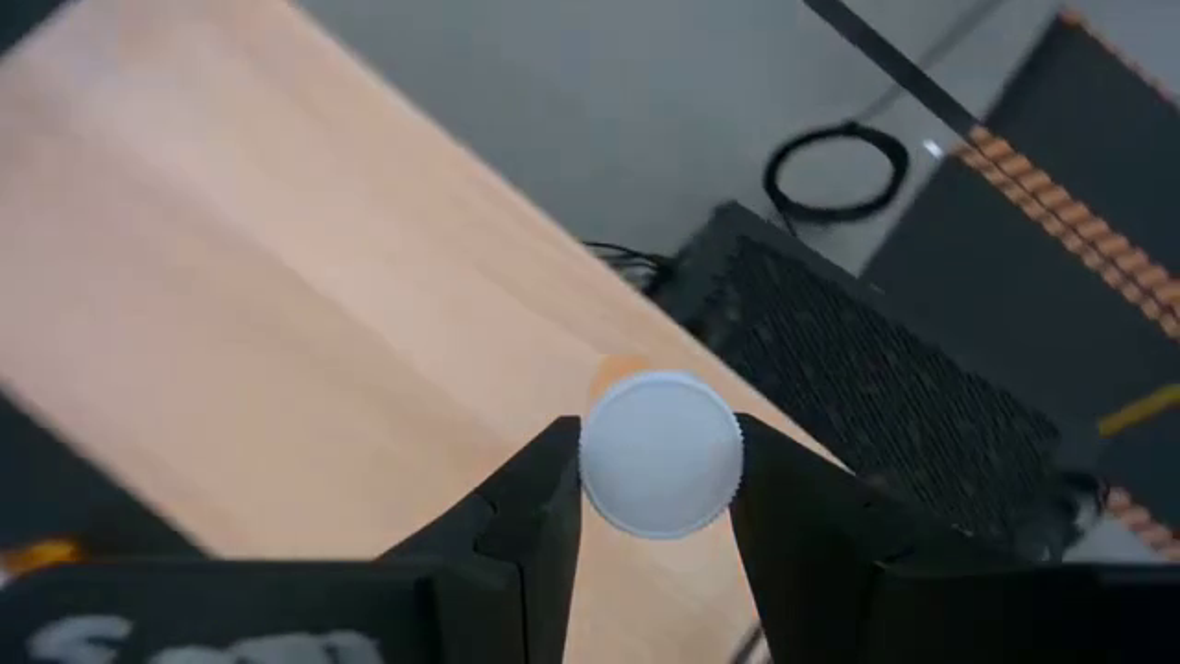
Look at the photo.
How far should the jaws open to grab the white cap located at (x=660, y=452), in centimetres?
2.5 centimetres
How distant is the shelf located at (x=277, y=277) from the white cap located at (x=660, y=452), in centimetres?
21.9 centimetres
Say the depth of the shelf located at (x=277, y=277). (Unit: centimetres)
25.1 centimetres
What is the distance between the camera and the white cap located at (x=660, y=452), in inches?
3.6 inches
